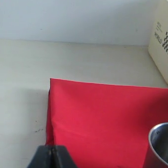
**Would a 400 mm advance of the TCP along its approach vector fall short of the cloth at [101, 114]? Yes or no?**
no

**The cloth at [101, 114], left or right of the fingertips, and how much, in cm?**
8.3 cm right

